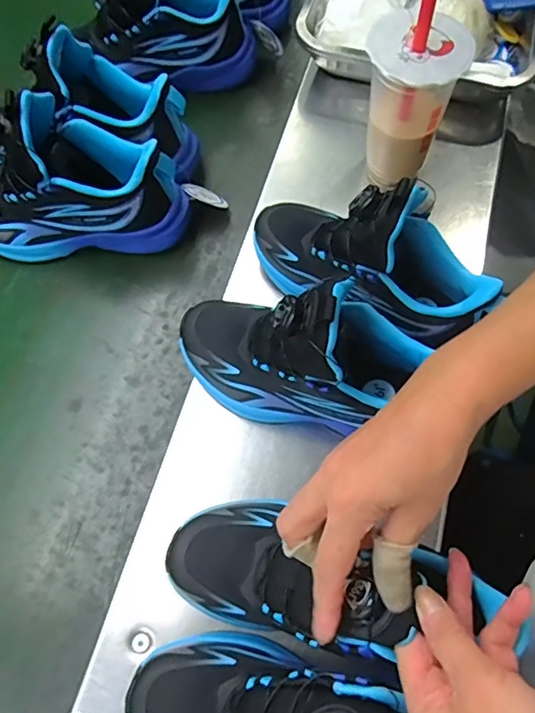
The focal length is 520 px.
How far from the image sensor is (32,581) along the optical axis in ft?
1.406

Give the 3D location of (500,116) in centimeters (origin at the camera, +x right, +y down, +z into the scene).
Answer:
(28.7, -29.5, 62.7)

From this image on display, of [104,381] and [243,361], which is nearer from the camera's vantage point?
[243,361]

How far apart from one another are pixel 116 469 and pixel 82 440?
0.042 meters

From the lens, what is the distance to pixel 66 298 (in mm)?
543

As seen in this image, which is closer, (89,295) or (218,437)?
(218,437)

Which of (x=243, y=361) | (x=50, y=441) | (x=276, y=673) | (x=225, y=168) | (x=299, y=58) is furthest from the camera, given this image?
(x=299, y=58)

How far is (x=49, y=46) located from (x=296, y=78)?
0.296 metres

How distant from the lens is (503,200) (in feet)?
3.819

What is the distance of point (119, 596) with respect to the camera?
40.9 cm

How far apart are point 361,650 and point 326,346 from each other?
0.581 ft

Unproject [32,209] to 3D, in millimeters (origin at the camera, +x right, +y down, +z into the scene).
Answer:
(-217, -136, 510)

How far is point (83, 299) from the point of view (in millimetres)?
541

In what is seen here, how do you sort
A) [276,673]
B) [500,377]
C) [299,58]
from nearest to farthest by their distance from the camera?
[500,377] → [276,673] → [299,58]

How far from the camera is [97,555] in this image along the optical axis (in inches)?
17.14

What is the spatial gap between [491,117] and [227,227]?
35.6 cm

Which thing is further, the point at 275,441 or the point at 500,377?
the point at 275,441

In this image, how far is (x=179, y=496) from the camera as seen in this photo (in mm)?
440

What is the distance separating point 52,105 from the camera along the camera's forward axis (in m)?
0.486

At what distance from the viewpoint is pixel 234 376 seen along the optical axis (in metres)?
0.420

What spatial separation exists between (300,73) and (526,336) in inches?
21.04

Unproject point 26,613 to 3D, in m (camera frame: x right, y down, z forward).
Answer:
(-0.188, 0.203, 0.420)

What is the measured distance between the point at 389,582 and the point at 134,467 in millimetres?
263
